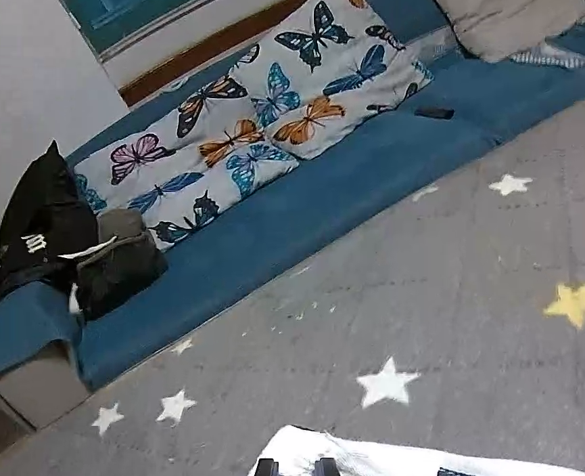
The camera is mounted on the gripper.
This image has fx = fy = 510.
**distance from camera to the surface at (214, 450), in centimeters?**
19.5

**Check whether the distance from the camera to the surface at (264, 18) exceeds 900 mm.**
Yes.

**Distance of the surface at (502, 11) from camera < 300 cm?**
Yes.

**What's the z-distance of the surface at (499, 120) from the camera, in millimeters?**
1162

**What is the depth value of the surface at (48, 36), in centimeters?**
152.2

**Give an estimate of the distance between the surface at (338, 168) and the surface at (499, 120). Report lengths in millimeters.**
432

